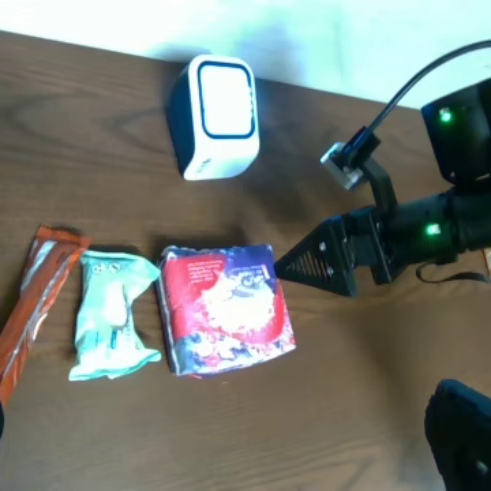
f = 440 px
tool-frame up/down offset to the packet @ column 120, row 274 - Down 0.137 m
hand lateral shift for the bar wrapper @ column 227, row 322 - Right 0.013 m
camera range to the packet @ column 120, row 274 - 0.419 m
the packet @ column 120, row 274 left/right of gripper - Left
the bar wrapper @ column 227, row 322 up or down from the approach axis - Down
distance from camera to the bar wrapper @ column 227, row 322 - 0.432 m
